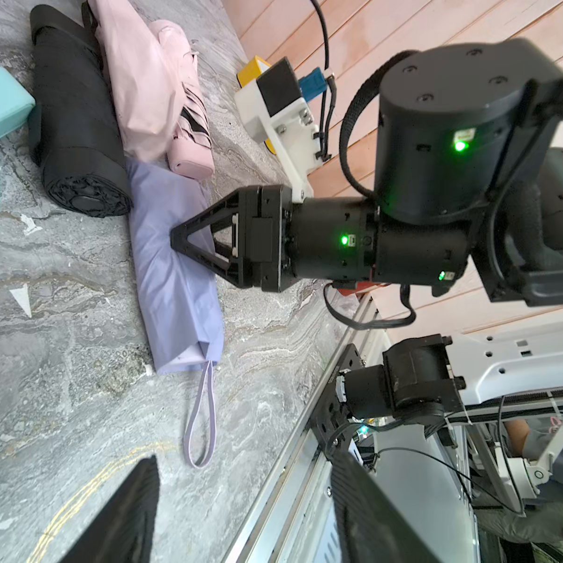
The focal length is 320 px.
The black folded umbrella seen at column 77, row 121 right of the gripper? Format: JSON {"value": false}
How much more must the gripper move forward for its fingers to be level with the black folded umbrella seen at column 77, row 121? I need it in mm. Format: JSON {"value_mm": 181}
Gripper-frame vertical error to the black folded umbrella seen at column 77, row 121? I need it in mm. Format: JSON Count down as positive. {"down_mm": -86}
